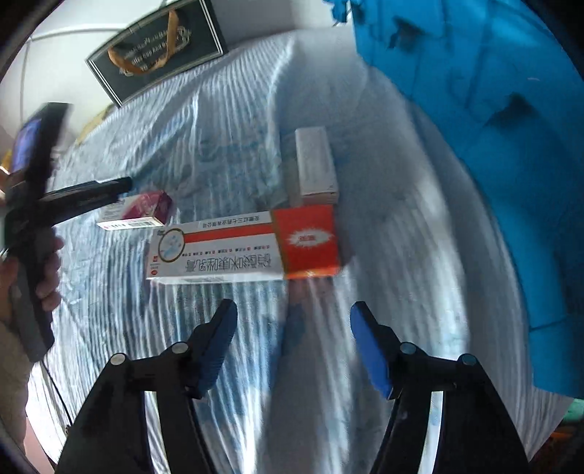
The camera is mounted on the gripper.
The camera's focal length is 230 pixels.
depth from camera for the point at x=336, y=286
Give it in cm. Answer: Along the camera's viewing axis, the point at x=336, y=286 is 14.3 centimetres out.
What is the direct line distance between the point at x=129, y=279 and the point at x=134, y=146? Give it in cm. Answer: From the point at x=129, y=279 to the point at x=134, y=146 it is 20.7 centimetres.
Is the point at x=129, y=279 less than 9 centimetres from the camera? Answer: No
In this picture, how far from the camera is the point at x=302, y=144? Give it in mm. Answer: Seen from the camera, the point at x=302, y=144 lies at a depth of 173 millimetres.
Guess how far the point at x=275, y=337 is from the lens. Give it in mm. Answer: From where the picture was taken, the point at x=275, y=337 is about 137 millimetres away.
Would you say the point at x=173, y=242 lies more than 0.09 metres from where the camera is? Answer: Yes
